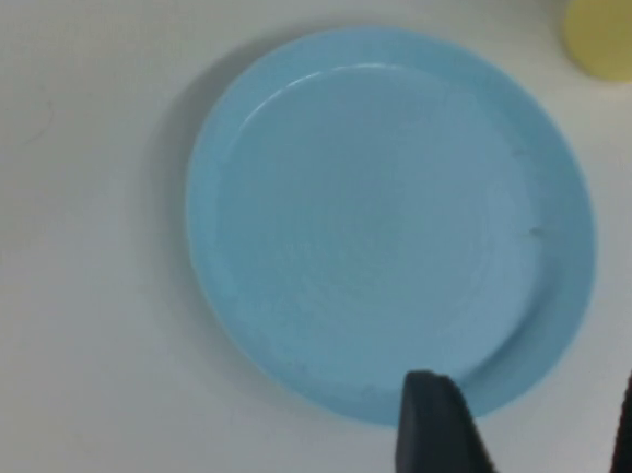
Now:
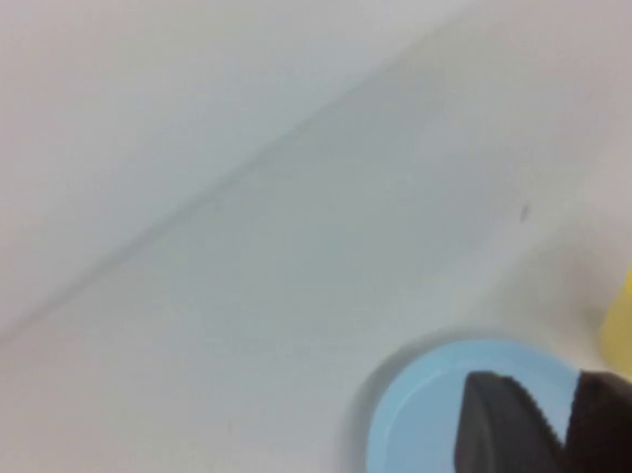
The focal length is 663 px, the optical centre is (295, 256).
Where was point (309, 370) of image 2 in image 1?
[102, 48]
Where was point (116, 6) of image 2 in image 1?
out of view
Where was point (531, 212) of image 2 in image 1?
out of view
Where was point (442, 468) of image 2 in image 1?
[300, 197]
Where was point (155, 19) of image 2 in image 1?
out of view
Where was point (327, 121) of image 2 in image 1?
out of view
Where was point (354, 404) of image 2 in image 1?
[174, 104]
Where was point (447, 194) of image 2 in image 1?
out of view
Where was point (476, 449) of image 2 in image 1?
on the gripper
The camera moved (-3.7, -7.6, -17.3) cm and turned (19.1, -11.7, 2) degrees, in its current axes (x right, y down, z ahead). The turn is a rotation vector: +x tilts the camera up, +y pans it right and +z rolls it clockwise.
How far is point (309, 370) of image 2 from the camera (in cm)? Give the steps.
In image 1: (102, 48)
Lens distortion: small
With the camera's turn undone = (102, 48) rotated by (-19.1, 11.7, -2) degrees = (246, 283)
Disparity in y = 283 − 370 = -87 px
Pixels from centre = 283 − 256 = 27 px
Depth = (focal length × move down − pixels from centre × move ahead) ÷ disparity = (663 × (-7.6) − 27 × (-17.3)) ÷ (-87) = (-5038.8 − (-467.1)) ÷ (-87) = -4571.7 ÷ (-87) = 52.5 cm
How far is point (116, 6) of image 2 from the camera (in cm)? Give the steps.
In image 1: out of view, so can't triangulate
Depth ≈ 43.4 cm
